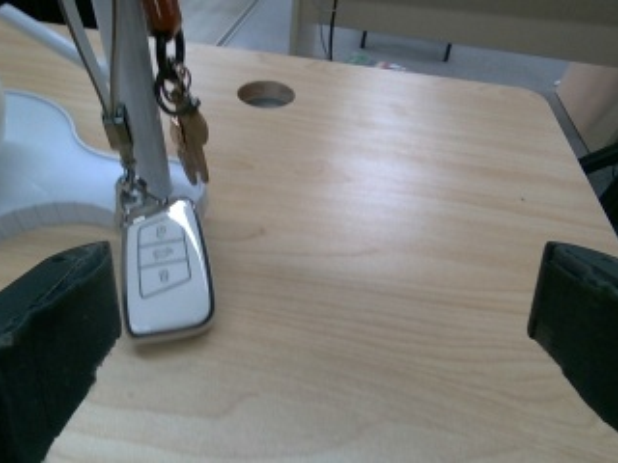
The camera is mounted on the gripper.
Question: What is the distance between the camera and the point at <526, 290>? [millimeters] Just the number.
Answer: 230

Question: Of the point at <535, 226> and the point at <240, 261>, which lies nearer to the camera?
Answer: point at <240, 261>

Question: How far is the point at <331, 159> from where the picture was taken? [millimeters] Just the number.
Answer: 298

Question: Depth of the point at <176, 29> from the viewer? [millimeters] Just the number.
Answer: 176

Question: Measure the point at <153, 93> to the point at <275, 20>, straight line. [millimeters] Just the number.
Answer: 2259

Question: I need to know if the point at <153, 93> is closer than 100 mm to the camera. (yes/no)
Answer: No

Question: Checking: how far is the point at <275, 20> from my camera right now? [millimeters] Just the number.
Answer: 2196

